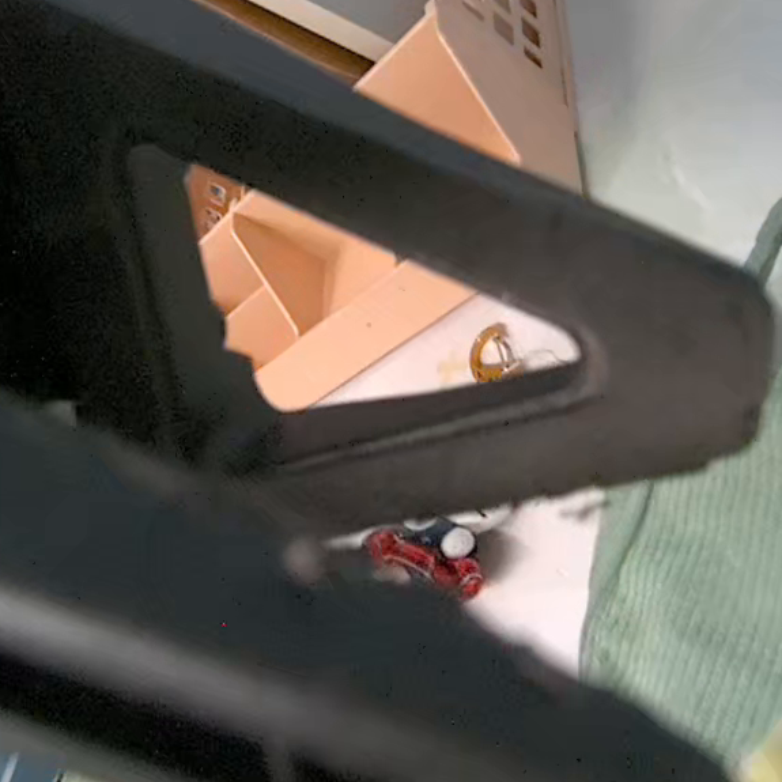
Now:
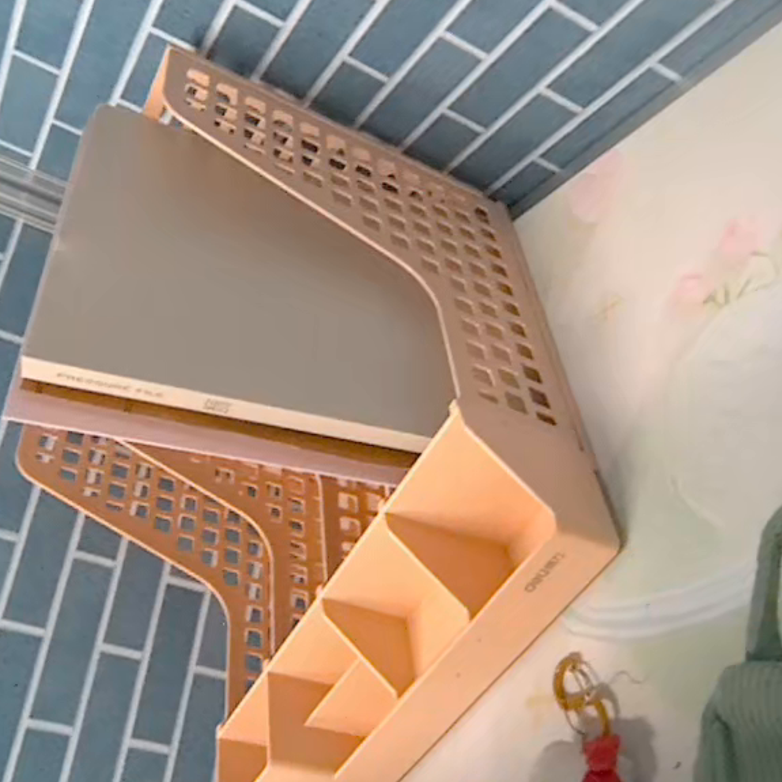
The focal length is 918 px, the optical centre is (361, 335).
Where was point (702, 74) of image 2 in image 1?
out of view
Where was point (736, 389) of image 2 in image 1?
[773, 54]
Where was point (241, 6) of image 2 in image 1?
out of view
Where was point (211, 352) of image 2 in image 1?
out of view
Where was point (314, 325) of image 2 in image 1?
out of view
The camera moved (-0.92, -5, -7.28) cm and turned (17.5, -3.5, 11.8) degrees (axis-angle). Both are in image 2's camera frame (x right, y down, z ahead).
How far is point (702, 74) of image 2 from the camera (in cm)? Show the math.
In image 1: out of view, so can't triangulate
Depth: about 55.4 cm
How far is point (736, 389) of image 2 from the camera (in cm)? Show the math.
In image 1: (773, 54)
Lens distortion: small, but non-square pixels can throw off triangulation
Depth: about 44.9 cm
